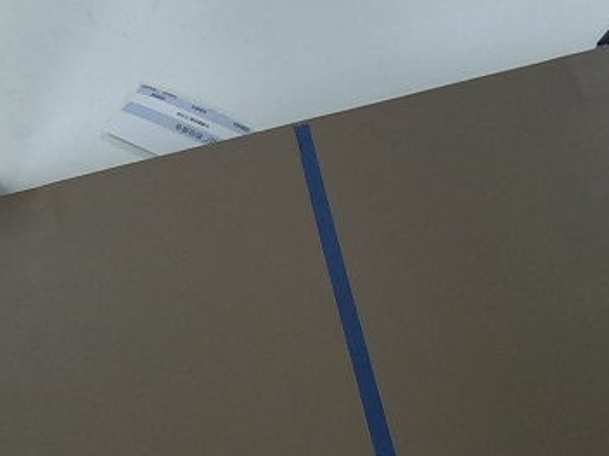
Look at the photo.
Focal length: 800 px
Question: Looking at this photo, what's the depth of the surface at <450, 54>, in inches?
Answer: 24.9 inches

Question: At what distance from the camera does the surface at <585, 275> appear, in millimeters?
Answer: 436 millimeters

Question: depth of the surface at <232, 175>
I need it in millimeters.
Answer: 487 millimeters

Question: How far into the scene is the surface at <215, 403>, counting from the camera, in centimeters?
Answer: 43.0 centimeters

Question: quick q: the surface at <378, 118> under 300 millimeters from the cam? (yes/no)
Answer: no

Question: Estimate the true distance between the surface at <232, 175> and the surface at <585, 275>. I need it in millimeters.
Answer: 212 millimeters

